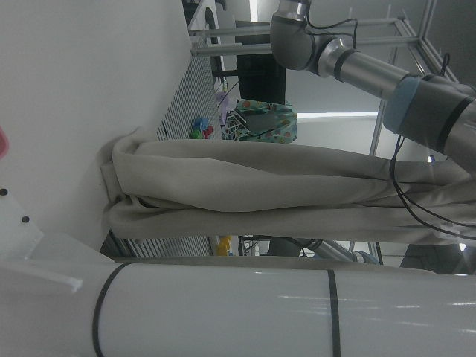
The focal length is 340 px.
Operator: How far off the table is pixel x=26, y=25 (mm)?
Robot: Relative to the table, the height of pixel x=26, y=25 is 0 mm.
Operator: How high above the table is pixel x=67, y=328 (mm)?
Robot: Measured up from the table, pixel x=67, y=328 is at 159 mm.
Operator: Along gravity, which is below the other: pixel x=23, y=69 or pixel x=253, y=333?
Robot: Of pixel x=23, y=69 and pixel x=253, y=333, pixel x=23, y=69 is lower.
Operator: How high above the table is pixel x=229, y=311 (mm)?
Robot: Relative to the table, the height of pixel x=229, y=311 is 344 mm.
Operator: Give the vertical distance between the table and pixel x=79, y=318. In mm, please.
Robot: Pixel x=79, y=318 is 172 mm above the table.
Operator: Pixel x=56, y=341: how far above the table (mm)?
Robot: Measured up from the table, pixel x=56, y=341 is at 145 mm.
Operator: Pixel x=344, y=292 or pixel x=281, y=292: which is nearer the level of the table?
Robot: The one that's lower is pixel x=281, y=292.
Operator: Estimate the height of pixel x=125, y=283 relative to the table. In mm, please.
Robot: Pixel x=125, y=283 is 216 mm above the table.
